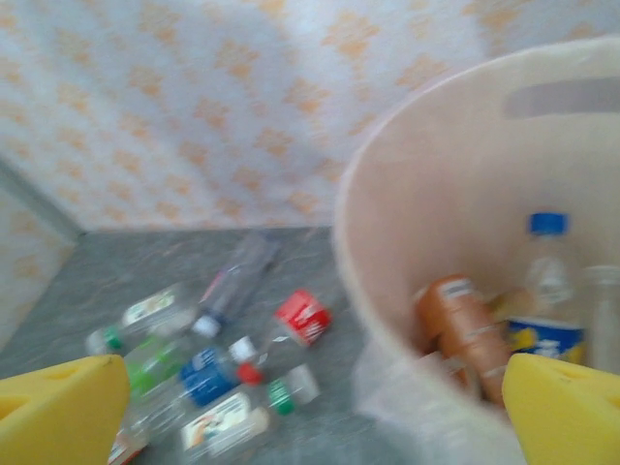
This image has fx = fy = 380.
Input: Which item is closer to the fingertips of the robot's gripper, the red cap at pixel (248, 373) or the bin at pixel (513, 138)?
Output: bin
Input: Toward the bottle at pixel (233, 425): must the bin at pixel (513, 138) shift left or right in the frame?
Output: left
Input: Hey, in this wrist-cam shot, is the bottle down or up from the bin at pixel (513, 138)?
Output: down
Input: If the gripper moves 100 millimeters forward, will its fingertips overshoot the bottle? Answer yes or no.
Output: No.
